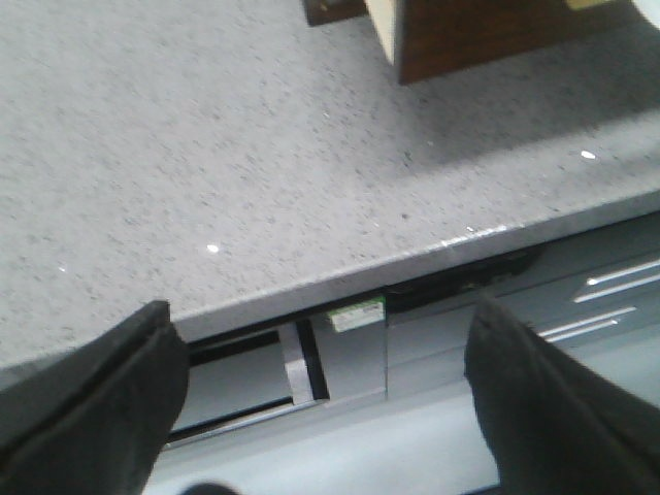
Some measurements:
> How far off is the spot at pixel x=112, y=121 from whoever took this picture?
around 13.5 in
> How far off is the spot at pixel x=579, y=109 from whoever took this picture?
around 12.2 in
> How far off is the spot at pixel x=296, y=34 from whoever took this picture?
around 14.2 in
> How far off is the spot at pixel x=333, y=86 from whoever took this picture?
around 13.3 in
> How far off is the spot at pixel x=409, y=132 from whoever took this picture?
around 12.4 in
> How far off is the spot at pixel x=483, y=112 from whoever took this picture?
around 12.4 in
